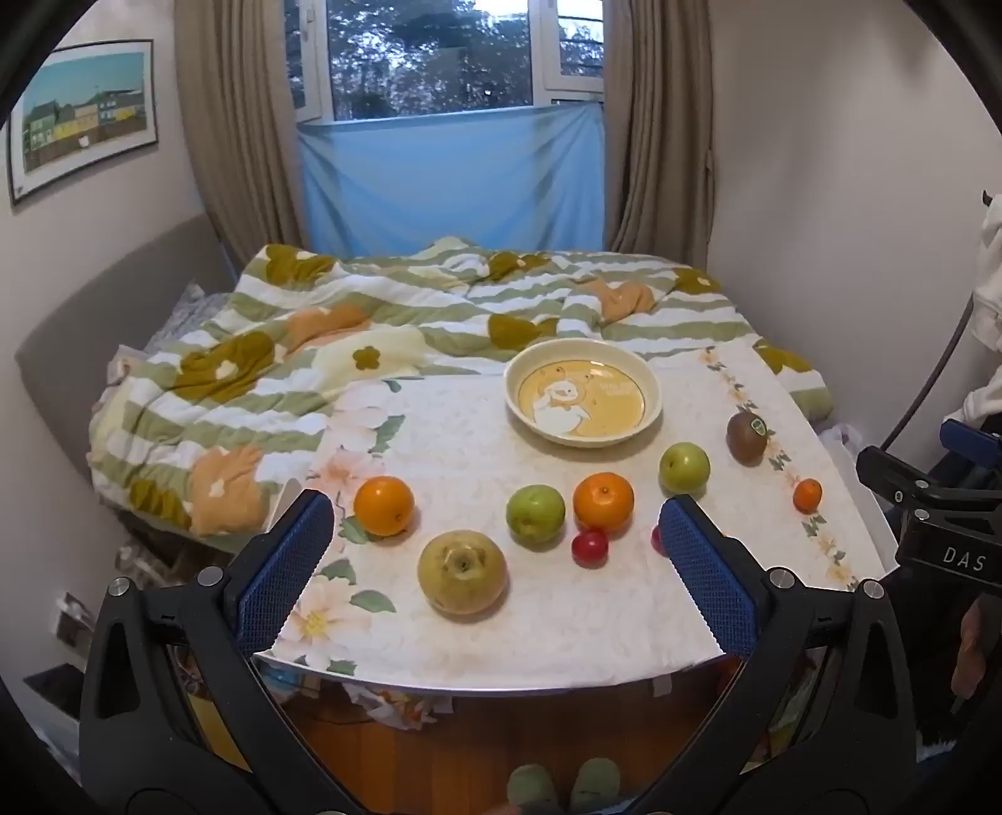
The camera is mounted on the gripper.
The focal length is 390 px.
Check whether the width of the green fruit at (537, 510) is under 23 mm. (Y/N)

N

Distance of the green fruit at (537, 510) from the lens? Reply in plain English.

The camera's distance to the green fruit at (537, 510) comes out to 318 mm.

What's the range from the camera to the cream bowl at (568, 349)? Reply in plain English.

The cream bowl at (568, 349) has a depth from the camera of 546 mm.

